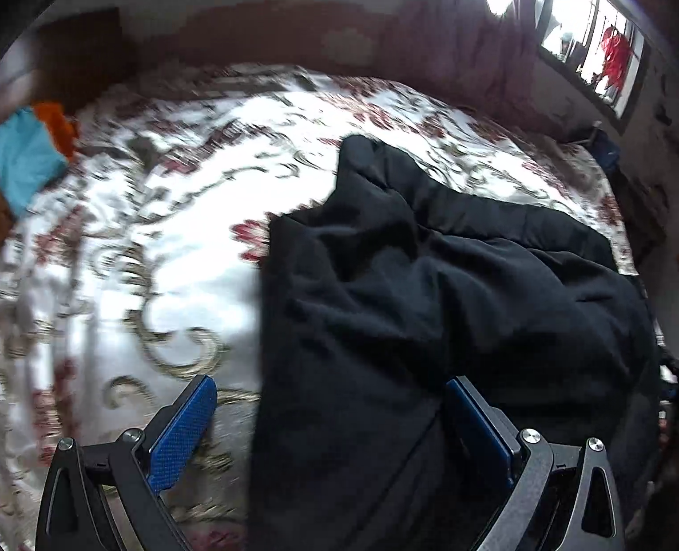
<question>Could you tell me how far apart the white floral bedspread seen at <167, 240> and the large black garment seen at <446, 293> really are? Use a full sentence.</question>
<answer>The real-world distance between the white floral bedspread seen at <167, 240> and the large black garment seen at <446, 293> is approximately 18.3 cm.</answer>
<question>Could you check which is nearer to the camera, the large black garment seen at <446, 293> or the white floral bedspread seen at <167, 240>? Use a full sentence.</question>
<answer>Of the two, the large black garment seen at <446, 293> and the white floral bedspread seen at <167, 240>, the one nearest the camera is the large black garment.</answer>
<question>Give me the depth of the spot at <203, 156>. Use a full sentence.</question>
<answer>The camera is separated from the spot at <203, 156> by 29.3 cm.</answer>
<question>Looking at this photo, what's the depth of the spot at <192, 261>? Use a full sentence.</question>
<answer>The picture puts the spot at <192, 261> at a depth of 15.2 cm.</answer>
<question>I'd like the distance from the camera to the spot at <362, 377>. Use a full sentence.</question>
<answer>The spot at <362, 377> has a depth from the camera of 10.2 cm.</answer>
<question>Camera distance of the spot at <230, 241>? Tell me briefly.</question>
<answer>The depth at the spot at <230, 241> is 16.3 cm.</answer>
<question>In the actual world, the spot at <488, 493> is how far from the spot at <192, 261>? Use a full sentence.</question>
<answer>The distance of the spot at <488, 493> from the spot at <192, 261> is about 18.7 cm.</answer>
